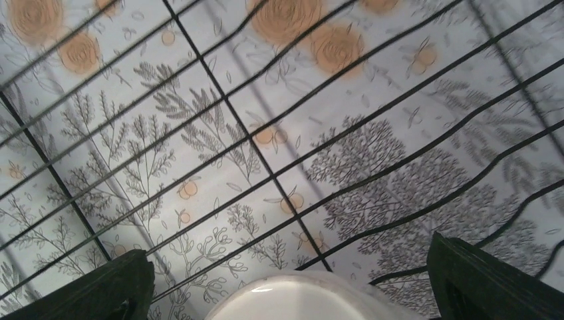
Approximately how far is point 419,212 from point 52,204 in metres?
0.25

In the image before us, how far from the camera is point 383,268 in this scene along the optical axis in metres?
0.18

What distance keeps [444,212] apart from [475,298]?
0.358 feet

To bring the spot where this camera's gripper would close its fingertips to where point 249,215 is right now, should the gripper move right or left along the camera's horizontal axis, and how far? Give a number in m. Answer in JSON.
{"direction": "left", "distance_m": 0.024}

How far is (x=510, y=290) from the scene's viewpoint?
0.06m

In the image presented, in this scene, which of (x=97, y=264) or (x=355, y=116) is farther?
(x=97, y=264)

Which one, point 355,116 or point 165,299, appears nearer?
point 355,116

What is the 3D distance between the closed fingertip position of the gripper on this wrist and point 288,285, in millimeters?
38

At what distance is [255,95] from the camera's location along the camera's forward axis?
180mm

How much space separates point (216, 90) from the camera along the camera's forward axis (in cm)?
18.3

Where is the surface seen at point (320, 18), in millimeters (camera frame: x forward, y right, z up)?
(173, 22, 87)

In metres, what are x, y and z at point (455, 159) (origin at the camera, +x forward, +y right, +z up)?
(0.169, 0.103, 0.002)

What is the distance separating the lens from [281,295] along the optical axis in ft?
0.42

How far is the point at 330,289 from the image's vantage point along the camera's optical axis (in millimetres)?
116

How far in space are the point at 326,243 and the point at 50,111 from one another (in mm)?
196

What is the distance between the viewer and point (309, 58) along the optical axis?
175 mm

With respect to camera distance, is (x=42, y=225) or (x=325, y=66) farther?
(x=42, y=225)

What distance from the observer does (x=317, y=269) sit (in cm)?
18.3

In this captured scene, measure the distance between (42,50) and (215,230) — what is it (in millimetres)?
172

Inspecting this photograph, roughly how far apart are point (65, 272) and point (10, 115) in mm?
118

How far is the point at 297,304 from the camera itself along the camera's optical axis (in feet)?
0.39

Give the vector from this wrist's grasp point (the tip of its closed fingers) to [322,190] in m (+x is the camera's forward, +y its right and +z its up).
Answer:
(0.084, 0.023, 0.017)

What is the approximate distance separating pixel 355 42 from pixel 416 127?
63 millimetres

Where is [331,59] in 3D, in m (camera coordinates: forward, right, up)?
(0.173, 0.029, 0.063)

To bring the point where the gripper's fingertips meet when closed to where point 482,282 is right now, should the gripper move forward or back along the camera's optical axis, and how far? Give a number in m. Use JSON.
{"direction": "back", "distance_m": 0.026}
